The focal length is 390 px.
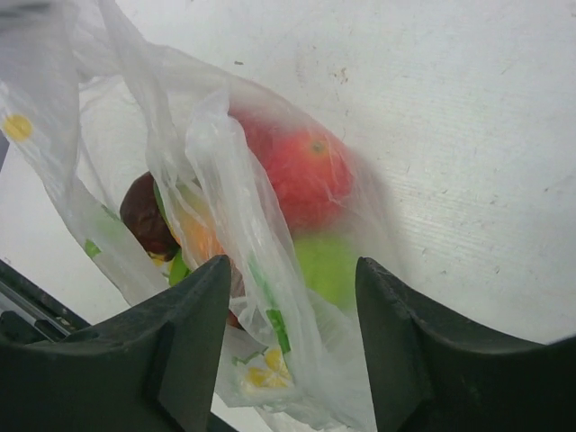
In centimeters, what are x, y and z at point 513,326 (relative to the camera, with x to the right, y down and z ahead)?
(16.4, 8.0, 27.6)

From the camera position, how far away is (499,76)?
303 millimetres

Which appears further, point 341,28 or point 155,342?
point 341,28

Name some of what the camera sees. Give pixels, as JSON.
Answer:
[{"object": "fake fruits", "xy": [303, 175]}]

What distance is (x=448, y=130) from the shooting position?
1.038 feet

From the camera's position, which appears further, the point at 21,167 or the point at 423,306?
the point at 21,167

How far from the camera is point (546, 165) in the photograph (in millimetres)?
280

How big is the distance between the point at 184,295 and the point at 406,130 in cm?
28.0

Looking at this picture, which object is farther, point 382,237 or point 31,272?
point 31,272

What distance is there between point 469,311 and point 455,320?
236 millimetres

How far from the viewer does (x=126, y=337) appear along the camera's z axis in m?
0.072

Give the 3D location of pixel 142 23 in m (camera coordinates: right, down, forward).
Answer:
(-0.190, -0.251, 0.512)

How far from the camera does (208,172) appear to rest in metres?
0.198

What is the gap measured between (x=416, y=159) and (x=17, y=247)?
1.863 feet

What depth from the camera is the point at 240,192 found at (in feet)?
0.617

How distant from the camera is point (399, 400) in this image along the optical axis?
88mm

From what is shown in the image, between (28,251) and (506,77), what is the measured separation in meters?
0.621

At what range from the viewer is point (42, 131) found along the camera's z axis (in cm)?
17.8
